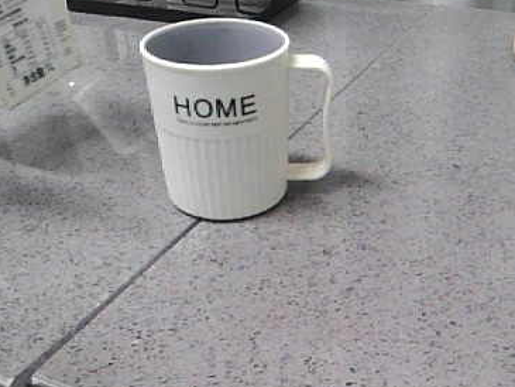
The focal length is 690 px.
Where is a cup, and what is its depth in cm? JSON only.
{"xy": [216, 71], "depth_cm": 35.5}
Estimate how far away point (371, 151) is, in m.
0.486
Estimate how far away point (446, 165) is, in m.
0.468
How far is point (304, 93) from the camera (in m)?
0.569
